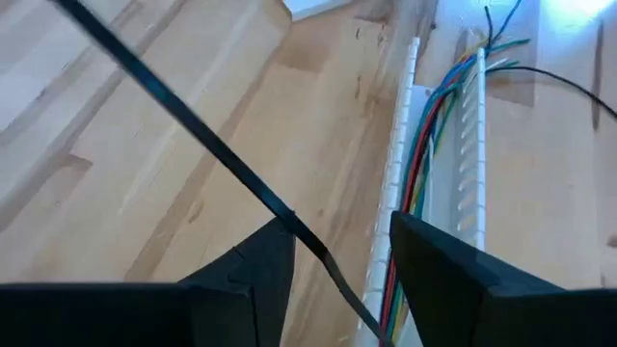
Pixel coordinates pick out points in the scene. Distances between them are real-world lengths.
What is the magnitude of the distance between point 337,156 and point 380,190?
0.130 feet

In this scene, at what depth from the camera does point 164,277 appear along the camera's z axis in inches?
7.75

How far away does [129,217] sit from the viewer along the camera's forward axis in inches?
8.45

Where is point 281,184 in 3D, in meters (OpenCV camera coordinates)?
(-0.021, 0.006, 0.223)

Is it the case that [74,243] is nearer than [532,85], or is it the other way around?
[74,243]

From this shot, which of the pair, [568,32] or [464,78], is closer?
[464,78]

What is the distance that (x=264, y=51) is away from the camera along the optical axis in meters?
0.282

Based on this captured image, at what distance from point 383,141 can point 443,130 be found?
0.048 m

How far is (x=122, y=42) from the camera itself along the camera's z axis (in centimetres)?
29.0

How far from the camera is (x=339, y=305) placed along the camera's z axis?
0.188 metres

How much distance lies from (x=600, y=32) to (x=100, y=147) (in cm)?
45.0

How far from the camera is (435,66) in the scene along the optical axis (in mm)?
270

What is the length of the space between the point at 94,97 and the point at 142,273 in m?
0.162

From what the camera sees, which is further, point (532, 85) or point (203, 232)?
point (532, 85)

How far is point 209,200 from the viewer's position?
0.219m

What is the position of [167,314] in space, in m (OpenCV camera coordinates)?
(-0.016, 0.015, 0.034)

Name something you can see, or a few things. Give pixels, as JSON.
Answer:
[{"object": "black ziptie", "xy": [217, 149]}]

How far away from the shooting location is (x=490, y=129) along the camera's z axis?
240 mm
